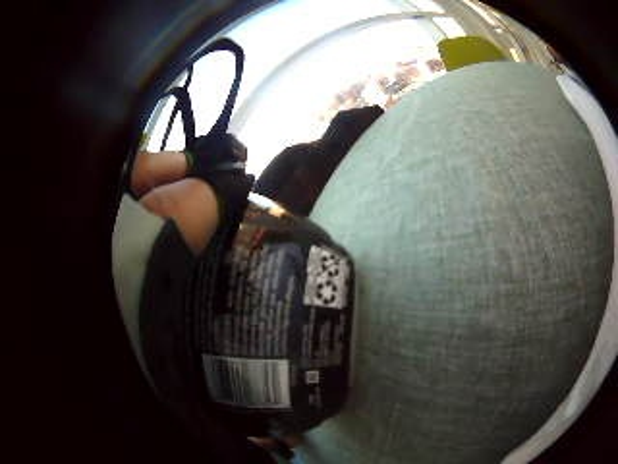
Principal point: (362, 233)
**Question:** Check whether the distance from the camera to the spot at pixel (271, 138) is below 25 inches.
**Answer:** nope

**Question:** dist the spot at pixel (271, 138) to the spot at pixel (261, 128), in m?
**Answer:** ~0.137 metres

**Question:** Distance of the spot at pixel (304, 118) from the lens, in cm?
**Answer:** ~91.8 centimetres

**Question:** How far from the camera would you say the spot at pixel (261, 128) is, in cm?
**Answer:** ~89.3 centimetres

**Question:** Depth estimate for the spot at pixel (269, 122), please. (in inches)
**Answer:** ~35.1 inches

